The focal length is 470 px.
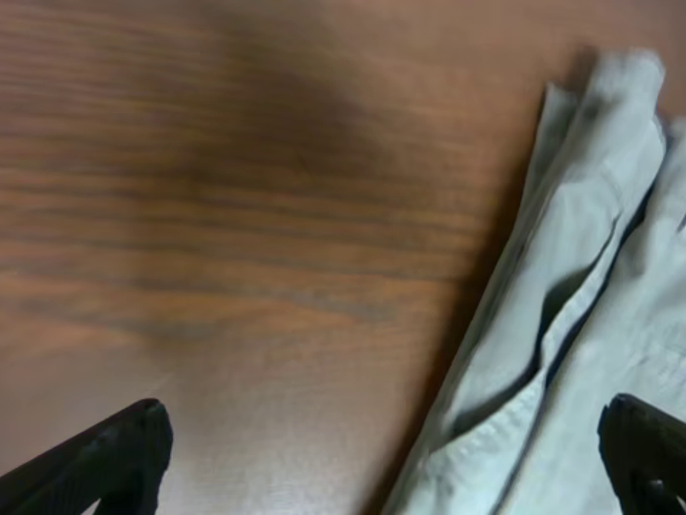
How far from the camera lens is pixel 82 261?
7.58 inches

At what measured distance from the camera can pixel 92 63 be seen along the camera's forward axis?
203 mm

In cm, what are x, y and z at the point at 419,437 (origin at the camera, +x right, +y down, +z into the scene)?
(3.6, 8.4, 21.5)

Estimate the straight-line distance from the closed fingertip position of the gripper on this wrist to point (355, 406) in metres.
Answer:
0.12

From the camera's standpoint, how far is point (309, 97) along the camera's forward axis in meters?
0.22

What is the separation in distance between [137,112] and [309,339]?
121mm

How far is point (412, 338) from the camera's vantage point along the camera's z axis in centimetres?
22.0

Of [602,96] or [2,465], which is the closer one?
[2,465]

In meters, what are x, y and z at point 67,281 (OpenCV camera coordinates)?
(-0.106, 0.009, 0.191)

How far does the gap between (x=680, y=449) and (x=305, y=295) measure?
160mm

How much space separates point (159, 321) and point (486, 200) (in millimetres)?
165

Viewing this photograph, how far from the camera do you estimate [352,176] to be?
0.22m

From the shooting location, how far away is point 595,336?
239 mm

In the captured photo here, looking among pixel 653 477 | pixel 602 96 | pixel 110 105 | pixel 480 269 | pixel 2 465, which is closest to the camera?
pixel 653 477

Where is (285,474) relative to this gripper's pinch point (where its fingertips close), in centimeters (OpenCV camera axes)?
(-3.2, 5.8, 10.5)

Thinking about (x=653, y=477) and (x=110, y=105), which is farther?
(x=110, y=105)

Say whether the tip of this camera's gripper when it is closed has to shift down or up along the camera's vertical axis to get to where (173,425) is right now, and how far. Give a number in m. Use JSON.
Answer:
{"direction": "down", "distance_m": 0.034}

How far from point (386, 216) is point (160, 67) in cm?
11.9

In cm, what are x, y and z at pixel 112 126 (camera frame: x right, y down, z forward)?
(-9.5, -5.4, 20.1)

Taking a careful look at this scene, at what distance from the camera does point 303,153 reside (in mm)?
219

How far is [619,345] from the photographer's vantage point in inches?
9.64

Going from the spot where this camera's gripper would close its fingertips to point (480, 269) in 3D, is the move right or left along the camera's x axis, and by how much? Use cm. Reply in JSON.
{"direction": "right", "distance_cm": 6.3}

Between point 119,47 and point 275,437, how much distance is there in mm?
178

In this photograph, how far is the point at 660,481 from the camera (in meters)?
0.07

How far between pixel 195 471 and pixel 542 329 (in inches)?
6.87

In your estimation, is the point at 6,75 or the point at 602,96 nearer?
the point at 6,75

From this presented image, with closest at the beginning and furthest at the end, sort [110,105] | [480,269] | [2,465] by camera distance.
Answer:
[2,465], [110,105], [480,269]
